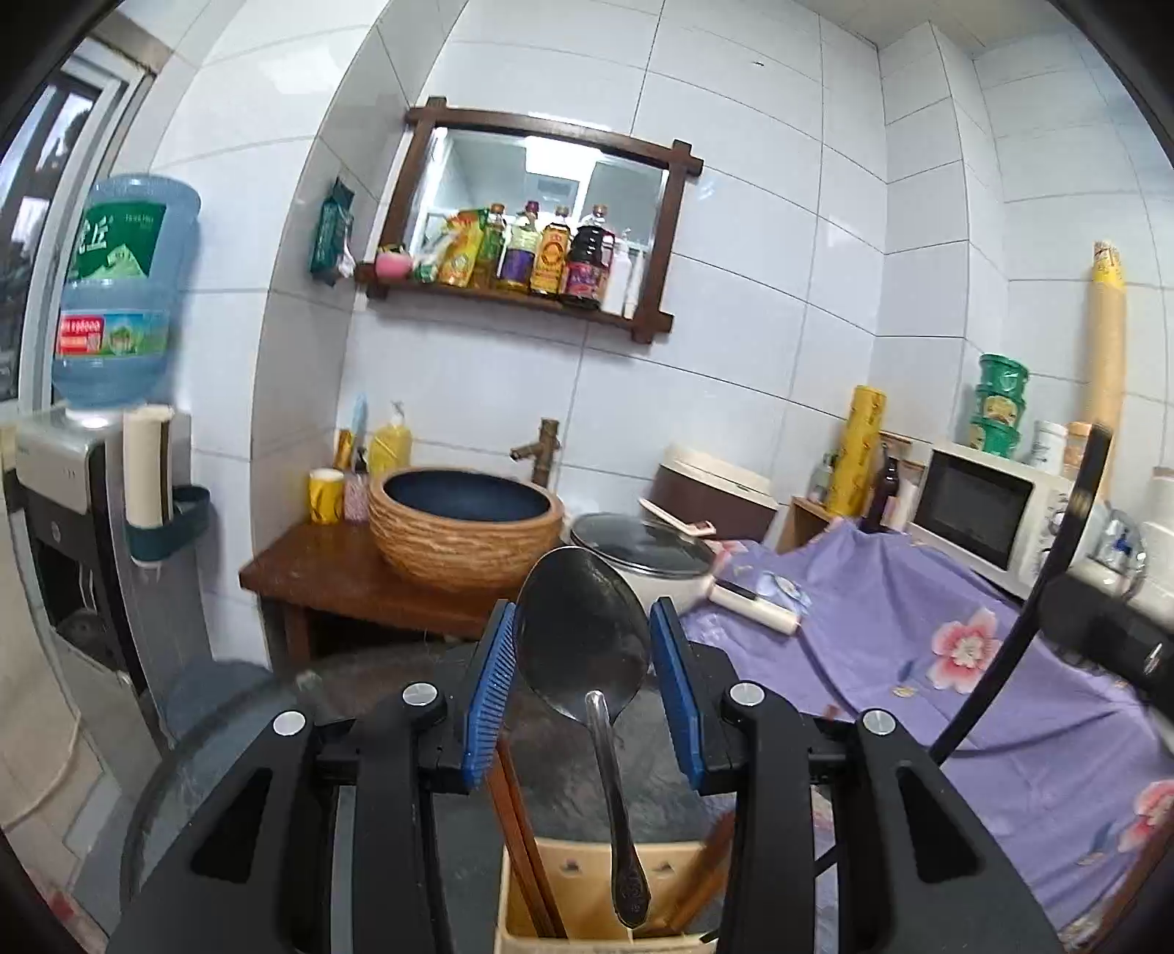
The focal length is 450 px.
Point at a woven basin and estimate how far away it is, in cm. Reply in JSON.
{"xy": [450, 528], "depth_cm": 68.1}
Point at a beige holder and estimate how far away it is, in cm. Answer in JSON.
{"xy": [577, 869], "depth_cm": 20.3}
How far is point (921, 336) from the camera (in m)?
0.95
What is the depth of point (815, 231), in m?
1.03
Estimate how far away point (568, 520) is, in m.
1.15
